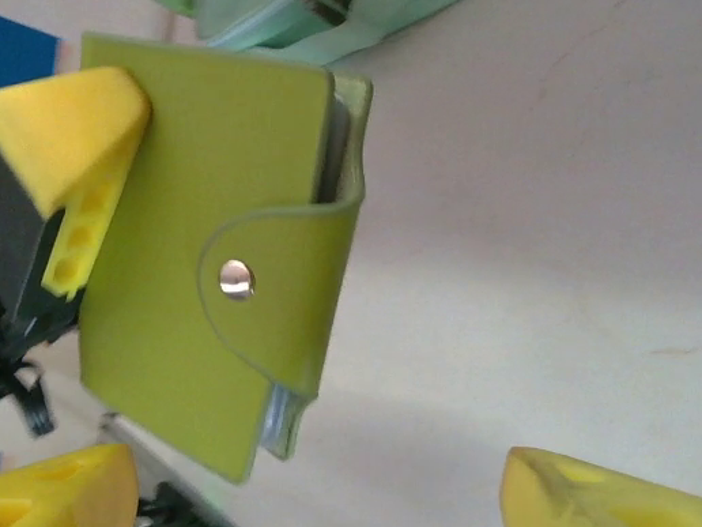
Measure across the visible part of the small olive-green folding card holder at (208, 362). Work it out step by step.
True span ≈ 10.3 cm
Edges: (180, 449), (232, 55)
Span in pixels = √((232 − 180)² + (449 − 55)²) = 397 px
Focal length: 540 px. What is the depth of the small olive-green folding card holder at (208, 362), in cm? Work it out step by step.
Depth = focal length × true span / span in pixels = 540 × 10.3 / 397 = 14.0 cm
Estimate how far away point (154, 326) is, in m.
0.147
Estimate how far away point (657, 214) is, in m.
0.244
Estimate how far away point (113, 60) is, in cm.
13.8
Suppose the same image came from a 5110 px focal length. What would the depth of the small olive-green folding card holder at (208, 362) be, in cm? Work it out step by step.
Depth = focal length × true span / span in pixels = 5110 × 10.3 / 397 = 132.6 cm
